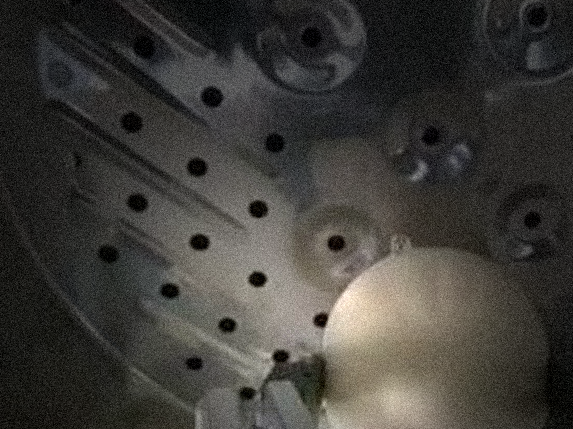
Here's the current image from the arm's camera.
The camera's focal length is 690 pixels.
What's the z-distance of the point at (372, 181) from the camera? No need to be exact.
~9 in
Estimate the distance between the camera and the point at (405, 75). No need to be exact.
~9 in
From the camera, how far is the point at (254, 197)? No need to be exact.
~9 in
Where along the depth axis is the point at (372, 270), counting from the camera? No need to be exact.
~9 in
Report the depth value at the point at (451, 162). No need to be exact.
~9 in
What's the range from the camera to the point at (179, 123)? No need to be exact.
~9 in
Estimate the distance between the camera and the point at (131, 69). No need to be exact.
~9 in
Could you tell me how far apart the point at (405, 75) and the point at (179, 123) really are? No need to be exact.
~3 in
